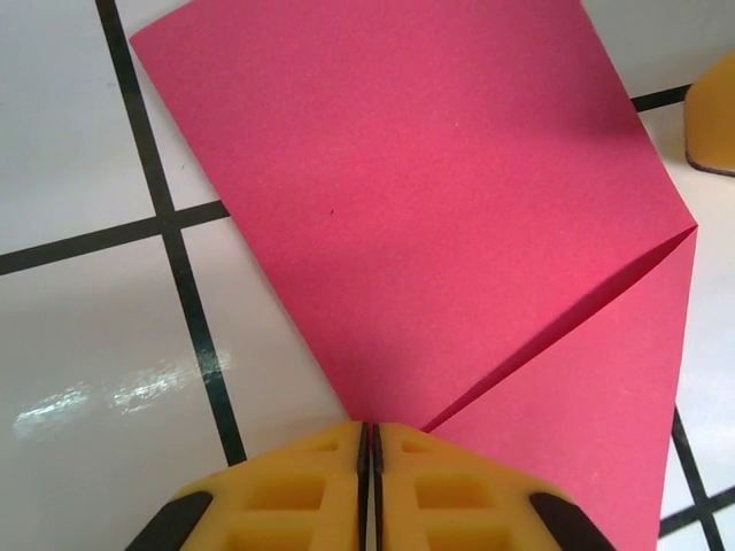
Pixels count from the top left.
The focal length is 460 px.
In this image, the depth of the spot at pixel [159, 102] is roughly 0.097 m.
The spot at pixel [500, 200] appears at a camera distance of 0.108 m.
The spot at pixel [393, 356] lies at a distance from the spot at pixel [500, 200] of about 0.045 m.
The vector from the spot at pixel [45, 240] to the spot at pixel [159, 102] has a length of 0.037 m.
